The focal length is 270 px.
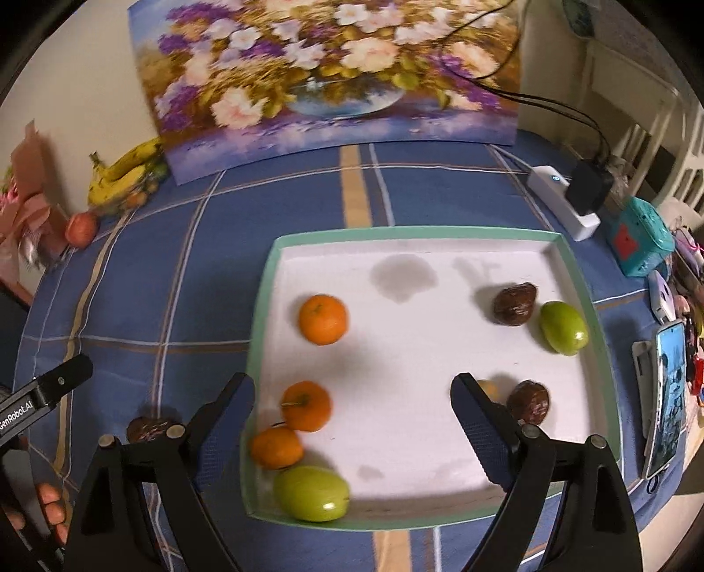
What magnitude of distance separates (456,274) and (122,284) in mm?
409

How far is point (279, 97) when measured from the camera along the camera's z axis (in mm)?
289

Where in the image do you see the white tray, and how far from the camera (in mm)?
(396,374), 193 mm

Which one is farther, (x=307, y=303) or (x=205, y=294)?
(x=205, y=294)

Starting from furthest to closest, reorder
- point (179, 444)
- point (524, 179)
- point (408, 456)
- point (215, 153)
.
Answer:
point (215, 153) → point (524, 179) → point (408, 456) → point (179, 444)

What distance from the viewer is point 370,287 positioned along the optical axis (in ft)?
0.758

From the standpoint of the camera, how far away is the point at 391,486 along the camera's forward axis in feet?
0.506

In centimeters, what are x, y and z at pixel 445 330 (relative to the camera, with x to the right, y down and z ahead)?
(7.6, 2.3, 20.6)

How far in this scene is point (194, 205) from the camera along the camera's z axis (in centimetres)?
32.5

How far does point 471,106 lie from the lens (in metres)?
0.297

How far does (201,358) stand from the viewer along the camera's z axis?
21.5cm

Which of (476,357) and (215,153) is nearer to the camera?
(476,357)

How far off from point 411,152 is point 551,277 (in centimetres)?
24.8

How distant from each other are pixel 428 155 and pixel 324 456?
376 millimetres

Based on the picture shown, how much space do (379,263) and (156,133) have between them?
0.500 metres

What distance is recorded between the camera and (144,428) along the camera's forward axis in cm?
15.5

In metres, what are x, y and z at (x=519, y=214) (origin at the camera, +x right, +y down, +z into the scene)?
(0.202, -0.105, 0.263)

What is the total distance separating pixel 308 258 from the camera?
0.251 meters
